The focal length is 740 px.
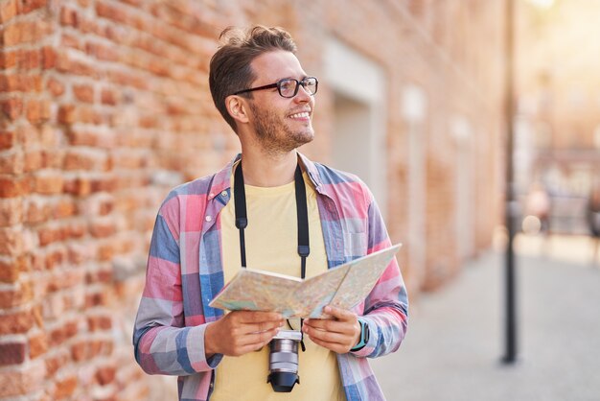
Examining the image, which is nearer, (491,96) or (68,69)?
(68,69)

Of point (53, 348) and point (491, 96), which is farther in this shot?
point (491, 96)

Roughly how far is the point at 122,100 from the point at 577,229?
26.9 meters

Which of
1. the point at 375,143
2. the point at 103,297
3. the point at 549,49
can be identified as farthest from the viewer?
the point at 549,49

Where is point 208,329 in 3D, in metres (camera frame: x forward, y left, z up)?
(1.91, 0.24, -0.33)

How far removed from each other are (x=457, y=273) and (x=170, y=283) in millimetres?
13593

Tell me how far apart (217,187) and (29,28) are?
1306 millimetres

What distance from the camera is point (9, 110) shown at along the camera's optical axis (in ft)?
9.20

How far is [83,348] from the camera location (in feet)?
10.6

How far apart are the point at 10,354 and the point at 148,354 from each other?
1071 millimetres

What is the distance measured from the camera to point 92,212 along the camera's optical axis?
328 centimetres

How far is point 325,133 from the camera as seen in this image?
20.9 ft

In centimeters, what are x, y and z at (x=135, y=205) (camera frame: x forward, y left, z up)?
(367, 82, -3)

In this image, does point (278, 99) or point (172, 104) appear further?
point (172, 104)

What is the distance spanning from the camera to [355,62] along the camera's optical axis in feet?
25.8

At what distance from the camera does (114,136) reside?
344 centimetres

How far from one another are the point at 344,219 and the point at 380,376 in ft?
16.5

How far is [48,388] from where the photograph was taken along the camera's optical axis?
293cm

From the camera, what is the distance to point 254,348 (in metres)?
1.83

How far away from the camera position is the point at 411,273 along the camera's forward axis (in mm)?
10078

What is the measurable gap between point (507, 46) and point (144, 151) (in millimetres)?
5208

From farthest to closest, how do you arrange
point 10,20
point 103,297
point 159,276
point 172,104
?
point 172,104
point 103,297
point 10,20
point 159,276

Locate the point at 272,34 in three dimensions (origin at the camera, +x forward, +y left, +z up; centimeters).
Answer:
(213, 8, 48)
